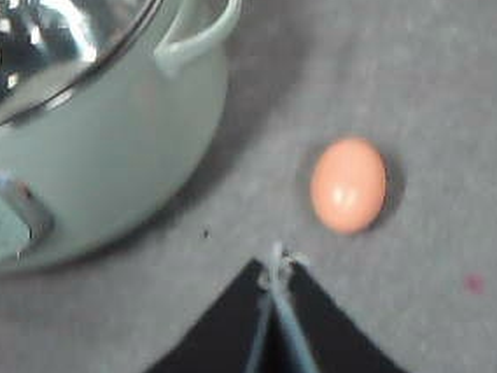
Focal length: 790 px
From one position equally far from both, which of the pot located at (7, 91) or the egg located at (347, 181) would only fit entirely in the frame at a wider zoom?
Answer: the pot
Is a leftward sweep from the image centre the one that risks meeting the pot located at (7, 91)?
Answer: yes
